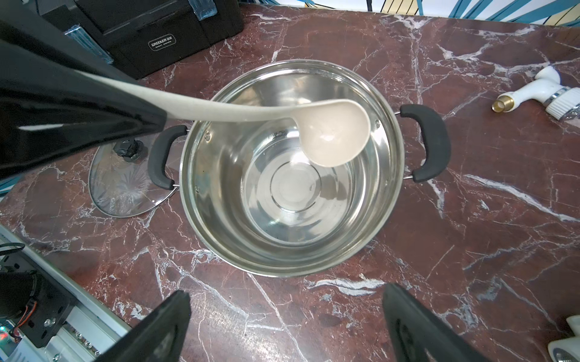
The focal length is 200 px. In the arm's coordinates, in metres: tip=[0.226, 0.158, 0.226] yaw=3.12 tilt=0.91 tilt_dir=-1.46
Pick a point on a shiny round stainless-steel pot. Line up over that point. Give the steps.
Shiny round stainless-steel pot: at (220, 226)
Going straight down, the gripper lands at: (310, 285)
Offset right in the picture: about -0.104 m
Offset up in the picture: about 0.063 m
Picture right, in the arm's axes = (cos(yaw), sin(yaw)) = (cos(3.12), sin(3.12)) = (-1.000, 0.022)
Picture up, in the arm's axes = (-sin(yaw), cos(yaw)) = (-0.022, -1.000)
Move = offset right * picture right + offset up * picture up = -0.104 * (-1.000, 0.022) + 0.063 * (-0.022, -1.000) = (0.103, -0.065) m
Target = tip + move = (0.226, 0.158) + (0.103, -0.065) = (0.329, 0.093) m
Length of the move = sqrt(0.103^2 + (-0.065)^2) = 0.122 m
Lined up before the move (within 0.02 m)? 0.122 >= 0.02, so no
